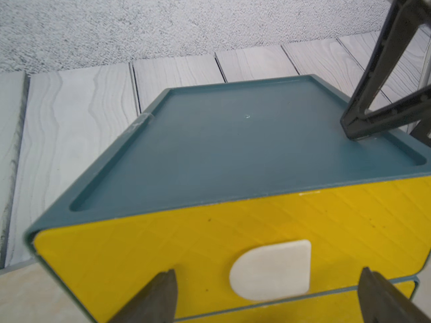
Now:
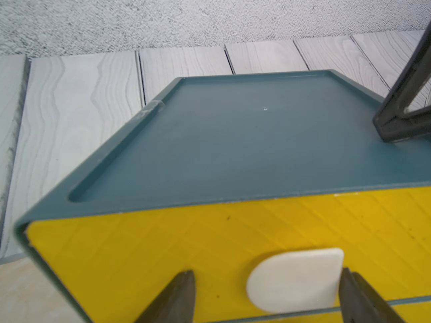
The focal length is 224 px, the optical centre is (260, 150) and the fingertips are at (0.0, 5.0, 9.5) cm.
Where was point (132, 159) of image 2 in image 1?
[128, 168]
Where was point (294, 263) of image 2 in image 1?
[269, 256]
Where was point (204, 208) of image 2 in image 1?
[189, 208]
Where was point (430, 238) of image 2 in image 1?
[389, 226]
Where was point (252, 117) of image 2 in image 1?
[236, 125]
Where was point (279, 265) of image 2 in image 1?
[255, 258]
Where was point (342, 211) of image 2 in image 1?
[308, 207]
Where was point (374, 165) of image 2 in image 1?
[339, 163]
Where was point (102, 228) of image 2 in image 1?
[100, 234]
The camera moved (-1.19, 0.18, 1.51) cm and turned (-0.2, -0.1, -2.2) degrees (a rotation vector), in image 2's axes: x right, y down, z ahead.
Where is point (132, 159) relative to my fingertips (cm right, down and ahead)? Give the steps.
In image 1: (128, 168)
Lens distortion: small
With the camera's turn undone = (128, 168) rotated by (0.2, 0.1, 2.2) degrees = (128, 162)
Shift in x = 128 − 132 = -4 px, too small to triangulate
Depth by eye ≈ 10.6 cm
Right of the camera = (x − centre x) × depth ÷ focal length = (132 − 260) × 10.6 ÷ 224 = -6.1 cm
Down from the camera = (y − centre y) × depth ÷ focal length = (159 − 150) × 10.6 ÷ 224 = 0.4 cm
Offset = (right, down, depth) − fingertips = (-6.1, 0.4, 10.6) − (0.0, 5.0, 9.5) = (-6.1, -4.6, 1.1) cm
Between the fingers? no
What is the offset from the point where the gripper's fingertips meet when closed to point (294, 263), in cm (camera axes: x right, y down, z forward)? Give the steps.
In image 1: (269, 256)
Lens distortion: small
With the camera's turn undone = (269, 256) rotated by (0.2, 0.1, 2.2) degrees = (265, 255)
Shift in x = 265 − 294 = -29 px
Pixels from centre = 265 − 260 = 5 px
Depth = (focal length × move right − pixels from centre × move ahead) ÷ shift = (224 × (-1.19) − 5 × 1.51) ÷ (-29) = (-266.56 − 7.55) ÷ (-29) = -274.11 ÷ (-29) = 9.5 cm
Right of the camera ≈ 1.4 cm
Down from the camera ≈ 4.5 cm
Offset = (right, down, depth) − fingertips = (1.4, 4.5, 9.5) − (0.0, 5.0, 9.5) = (1.4, -0.5, 0.0) cm
Between the fingers? yes
